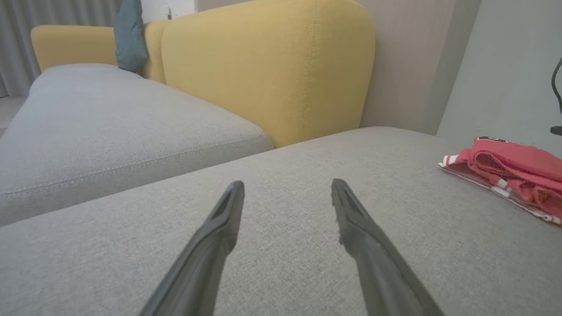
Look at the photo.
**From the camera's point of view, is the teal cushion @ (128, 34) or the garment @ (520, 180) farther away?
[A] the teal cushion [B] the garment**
[A] the teal cushion

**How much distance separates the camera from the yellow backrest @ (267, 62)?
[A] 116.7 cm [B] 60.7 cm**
[B] 60.7 cm

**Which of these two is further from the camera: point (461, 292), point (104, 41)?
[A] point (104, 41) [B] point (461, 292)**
[A] point (104, 41)

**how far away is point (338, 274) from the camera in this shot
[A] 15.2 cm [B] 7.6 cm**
[A] 15.2 cm

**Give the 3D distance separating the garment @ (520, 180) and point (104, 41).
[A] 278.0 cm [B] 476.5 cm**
[A] 278.0 cm

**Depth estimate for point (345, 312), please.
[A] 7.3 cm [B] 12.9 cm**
[B] 12.9 cm

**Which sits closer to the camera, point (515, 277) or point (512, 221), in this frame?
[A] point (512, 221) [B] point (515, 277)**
[B] point (515, 277)

